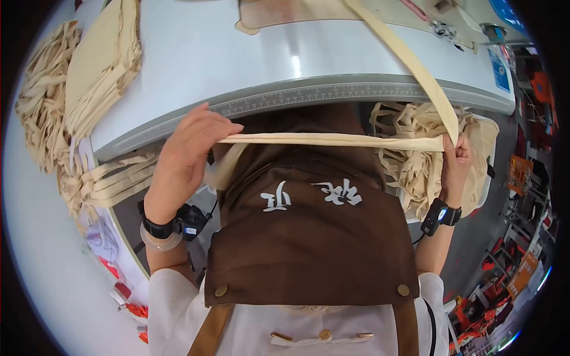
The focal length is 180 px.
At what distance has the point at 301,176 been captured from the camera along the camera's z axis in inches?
11.67

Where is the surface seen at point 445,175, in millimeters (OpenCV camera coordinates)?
(292, 0, 236)

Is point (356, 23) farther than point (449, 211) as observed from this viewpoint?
No

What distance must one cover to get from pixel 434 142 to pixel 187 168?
0.329 meters

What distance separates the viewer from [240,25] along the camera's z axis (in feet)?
0.649

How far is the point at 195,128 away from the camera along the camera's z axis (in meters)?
0.165

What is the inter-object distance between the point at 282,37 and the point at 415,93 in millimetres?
222

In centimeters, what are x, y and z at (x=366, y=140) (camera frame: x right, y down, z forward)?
(9.8, -4.1, 19.8)

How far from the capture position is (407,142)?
0.202m

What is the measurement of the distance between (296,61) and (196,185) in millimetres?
202

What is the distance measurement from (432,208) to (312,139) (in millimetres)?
257

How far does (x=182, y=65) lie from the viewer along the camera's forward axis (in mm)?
220

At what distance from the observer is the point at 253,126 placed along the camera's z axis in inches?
15.00

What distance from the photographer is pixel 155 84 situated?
232mm

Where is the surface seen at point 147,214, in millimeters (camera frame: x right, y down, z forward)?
(-175, 51, 183)

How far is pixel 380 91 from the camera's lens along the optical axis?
0.739 ft

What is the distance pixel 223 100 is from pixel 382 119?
92.3 cm

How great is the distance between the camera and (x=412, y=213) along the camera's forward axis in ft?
2.182

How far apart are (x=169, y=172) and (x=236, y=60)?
0.178 meters
